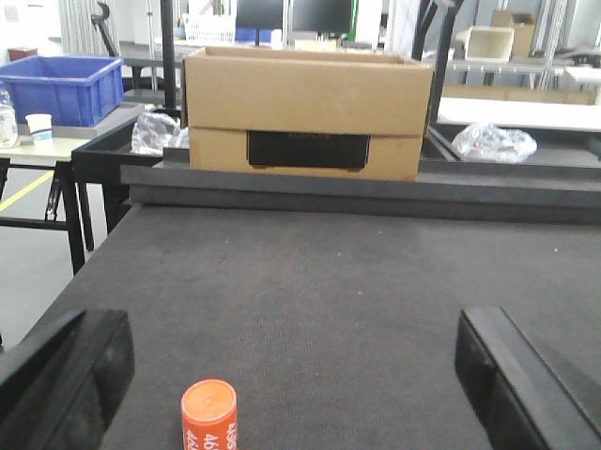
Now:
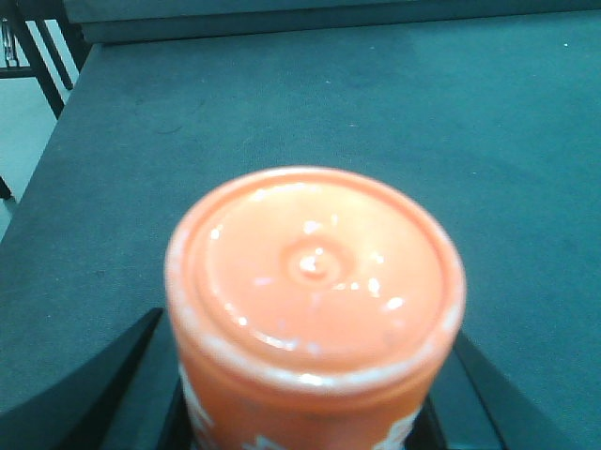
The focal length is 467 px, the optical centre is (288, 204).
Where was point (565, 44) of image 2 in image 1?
[556, 250]
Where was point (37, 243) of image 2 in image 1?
hidden
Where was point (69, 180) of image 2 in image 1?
hidden
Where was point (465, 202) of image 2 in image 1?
hidden
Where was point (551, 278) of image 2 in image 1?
out of view
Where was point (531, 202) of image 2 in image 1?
hidden
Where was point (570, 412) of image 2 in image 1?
out of view
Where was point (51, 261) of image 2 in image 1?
hidden
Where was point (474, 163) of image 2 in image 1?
hidden
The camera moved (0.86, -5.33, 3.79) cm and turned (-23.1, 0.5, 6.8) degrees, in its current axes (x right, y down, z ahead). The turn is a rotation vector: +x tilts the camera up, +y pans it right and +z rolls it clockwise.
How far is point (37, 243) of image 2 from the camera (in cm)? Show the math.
In image 1: hidden, so can't triangulate
Depth by eye ≈ 54.5 cm
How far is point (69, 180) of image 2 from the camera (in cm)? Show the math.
In image 1: hidden, so can't triangulate
Depth by eye ≈ 61.9 cm
